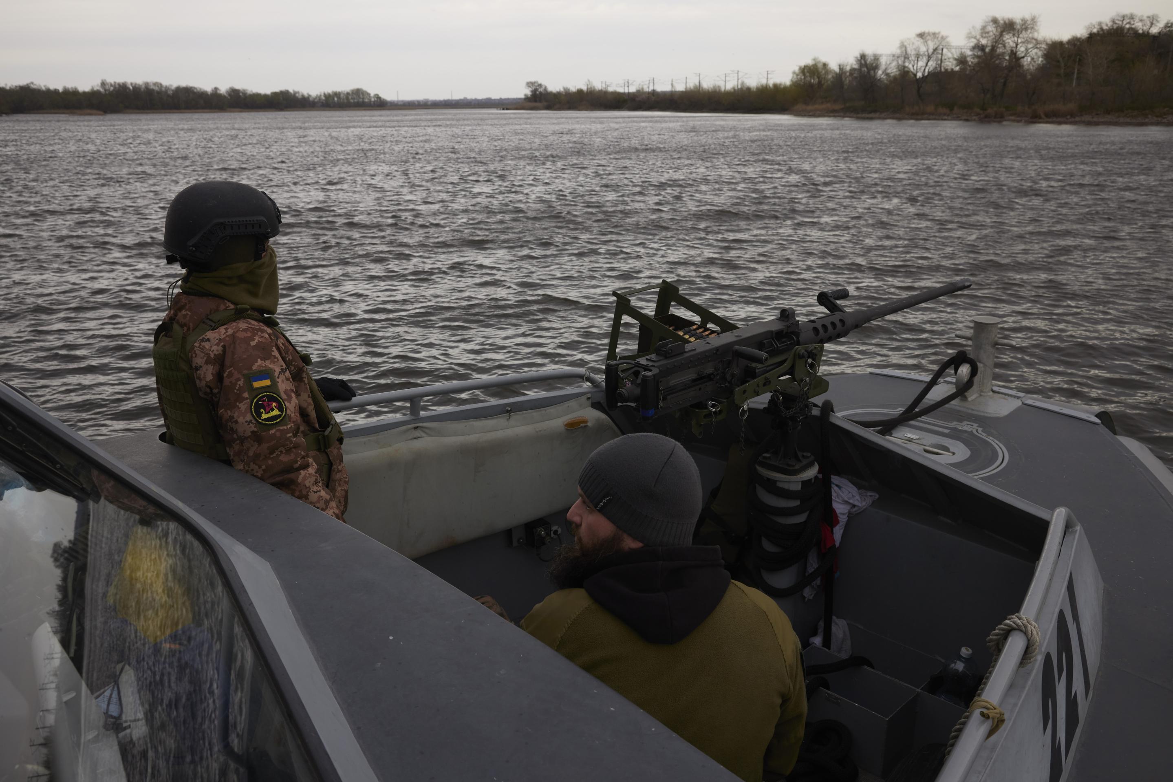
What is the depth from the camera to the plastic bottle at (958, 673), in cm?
313.3
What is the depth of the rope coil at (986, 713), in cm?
183.3
